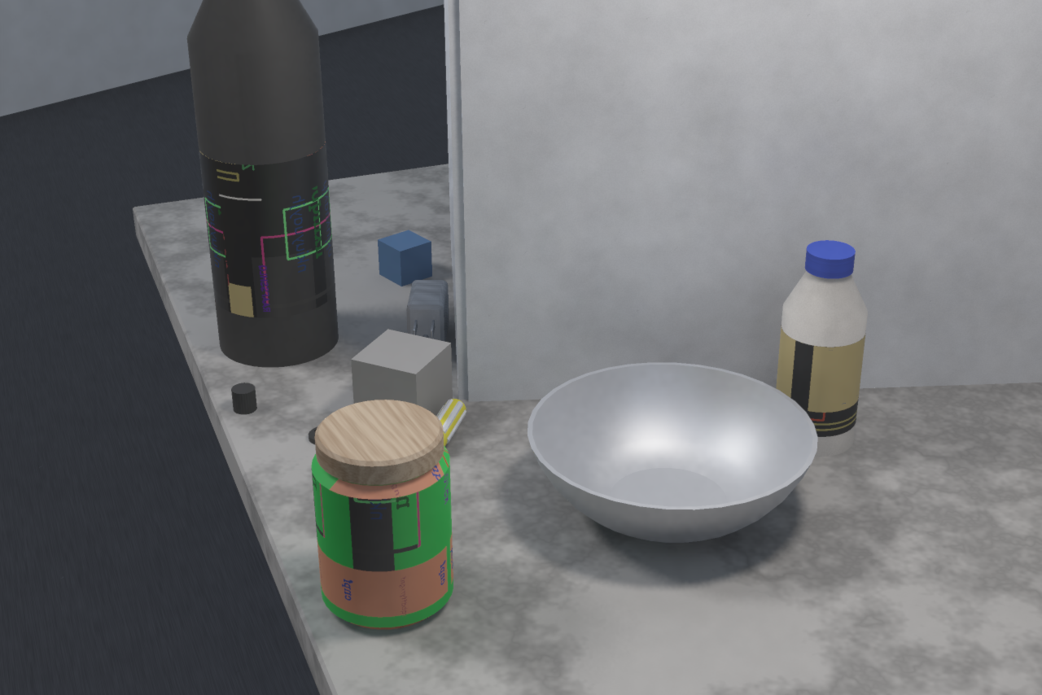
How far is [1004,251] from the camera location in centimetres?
103.6

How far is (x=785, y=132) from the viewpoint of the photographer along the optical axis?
988 millimetres

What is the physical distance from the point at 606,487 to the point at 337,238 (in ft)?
1.492

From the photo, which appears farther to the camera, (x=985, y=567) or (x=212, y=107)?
(x=212, y=107)

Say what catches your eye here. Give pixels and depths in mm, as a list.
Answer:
- jar (383,513): 799 mm
- charger (428,309): 1113 mm

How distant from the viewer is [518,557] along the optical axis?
0.899 meters

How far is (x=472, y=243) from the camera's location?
1.010 m

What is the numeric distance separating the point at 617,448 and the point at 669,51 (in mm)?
252

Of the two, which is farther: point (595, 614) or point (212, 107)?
point (212, 107)

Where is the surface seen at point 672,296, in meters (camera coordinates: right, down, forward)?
(0.102, -0.034, 1.037)

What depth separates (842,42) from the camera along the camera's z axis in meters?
0.962

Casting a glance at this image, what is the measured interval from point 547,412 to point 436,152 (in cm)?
242.0

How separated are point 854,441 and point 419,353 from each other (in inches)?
11.53

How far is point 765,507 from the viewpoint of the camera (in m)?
0.871

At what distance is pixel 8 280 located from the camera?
2752 millimetres

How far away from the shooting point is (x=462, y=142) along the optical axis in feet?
3.207

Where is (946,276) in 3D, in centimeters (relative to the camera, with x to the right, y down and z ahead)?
(28.8, -4.8, 104.2)
